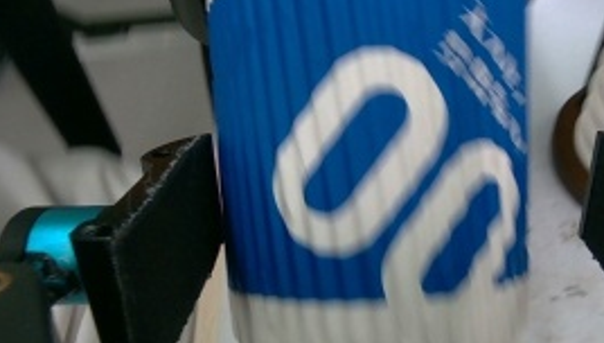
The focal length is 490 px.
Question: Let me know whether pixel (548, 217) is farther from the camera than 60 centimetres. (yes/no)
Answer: no

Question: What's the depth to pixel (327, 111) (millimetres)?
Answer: The camera is 83 millimetres from pixel (327, 111).

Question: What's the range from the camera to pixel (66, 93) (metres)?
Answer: 0.453 metres.

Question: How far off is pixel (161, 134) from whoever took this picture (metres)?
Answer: Its depth is about 1.227 metres.

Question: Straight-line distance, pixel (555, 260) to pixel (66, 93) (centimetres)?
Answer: It's about 41.3 centimetres.

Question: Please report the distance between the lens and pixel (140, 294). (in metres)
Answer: I'd estimate 0.074 metres.

